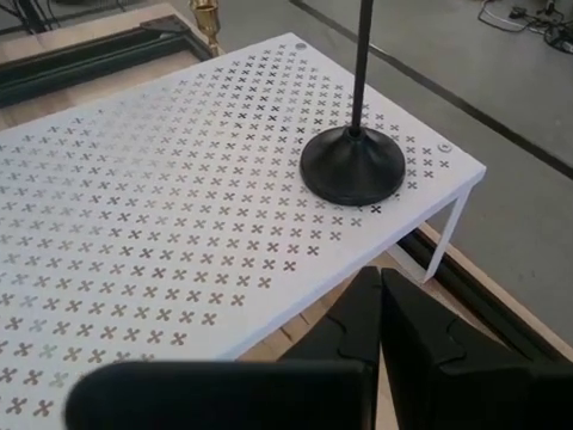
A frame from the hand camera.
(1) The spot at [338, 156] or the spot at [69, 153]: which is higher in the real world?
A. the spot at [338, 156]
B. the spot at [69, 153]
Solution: A. the spot at [338, 156]
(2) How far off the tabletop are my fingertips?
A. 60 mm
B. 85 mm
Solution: B. 85 mm
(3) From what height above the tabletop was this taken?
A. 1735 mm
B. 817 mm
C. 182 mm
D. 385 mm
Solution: C. 182 mm
